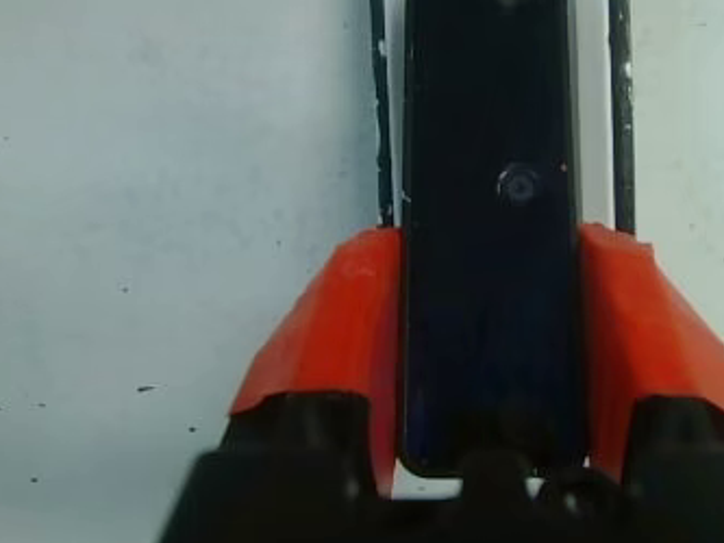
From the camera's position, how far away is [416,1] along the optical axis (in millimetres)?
117

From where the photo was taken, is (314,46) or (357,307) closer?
(357,307)

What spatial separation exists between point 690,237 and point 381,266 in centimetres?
7.2

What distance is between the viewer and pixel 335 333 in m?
0.089

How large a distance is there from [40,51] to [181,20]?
0.033m

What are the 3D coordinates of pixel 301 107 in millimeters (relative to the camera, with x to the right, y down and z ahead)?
(-13, -36, 149)

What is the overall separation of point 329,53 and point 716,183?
8.9 cm

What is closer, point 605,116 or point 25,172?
point 605,116

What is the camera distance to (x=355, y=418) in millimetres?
76

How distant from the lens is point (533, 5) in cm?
11.2

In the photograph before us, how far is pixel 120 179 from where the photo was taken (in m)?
0.159

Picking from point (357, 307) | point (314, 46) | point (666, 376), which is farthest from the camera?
point (314, 46)

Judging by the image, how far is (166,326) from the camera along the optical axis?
15.7cm

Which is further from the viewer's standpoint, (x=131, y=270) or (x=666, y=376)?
(x=131, y=270)

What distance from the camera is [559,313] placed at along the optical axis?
0.340 feet

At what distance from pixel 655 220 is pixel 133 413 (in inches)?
4.91

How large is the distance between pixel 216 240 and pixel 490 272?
0.232 feet

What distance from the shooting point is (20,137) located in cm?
16.4

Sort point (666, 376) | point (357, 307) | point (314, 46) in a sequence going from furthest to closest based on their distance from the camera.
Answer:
point (314, 46) → point (357, 307) → point (666, 376)

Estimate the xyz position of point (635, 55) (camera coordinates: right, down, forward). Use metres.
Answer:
(0.058, -0.047, 0.133)

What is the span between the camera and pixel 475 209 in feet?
0.362

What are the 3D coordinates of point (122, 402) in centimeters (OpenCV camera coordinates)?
(-5.3, 3.0, 15.9)

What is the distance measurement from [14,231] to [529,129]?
4.74 inches
